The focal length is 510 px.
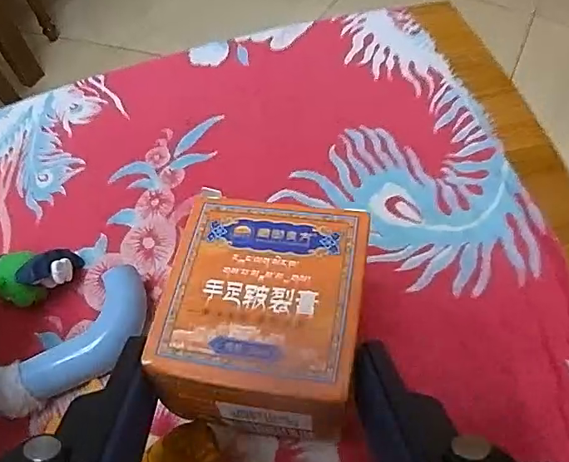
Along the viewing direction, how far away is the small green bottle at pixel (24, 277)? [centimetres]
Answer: 16.9 cm
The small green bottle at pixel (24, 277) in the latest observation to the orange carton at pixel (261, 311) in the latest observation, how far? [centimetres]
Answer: 10.8 cm
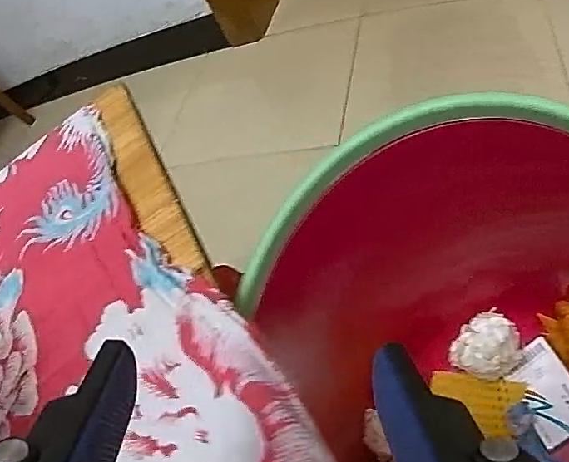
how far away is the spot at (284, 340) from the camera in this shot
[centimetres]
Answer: 29.6 cm
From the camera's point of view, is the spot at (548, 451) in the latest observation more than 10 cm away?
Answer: yep
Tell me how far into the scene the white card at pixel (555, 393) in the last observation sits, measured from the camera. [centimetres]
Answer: 35.7 cm
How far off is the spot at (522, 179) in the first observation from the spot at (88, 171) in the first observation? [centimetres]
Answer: 18.7 cm
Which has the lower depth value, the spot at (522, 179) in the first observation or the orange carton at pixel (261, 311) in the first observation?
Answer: the orange carton at pixel (261, 311) in the first observation
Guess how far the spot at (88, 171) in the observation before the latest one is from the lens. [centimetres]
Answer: 22.3 cm
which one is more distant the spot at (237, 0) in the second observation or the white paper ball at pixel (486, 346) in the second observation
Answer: the spot at (237, 0) in the second observation
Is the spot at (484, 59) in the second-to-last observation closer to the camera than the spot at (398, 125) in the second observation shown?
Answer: yep
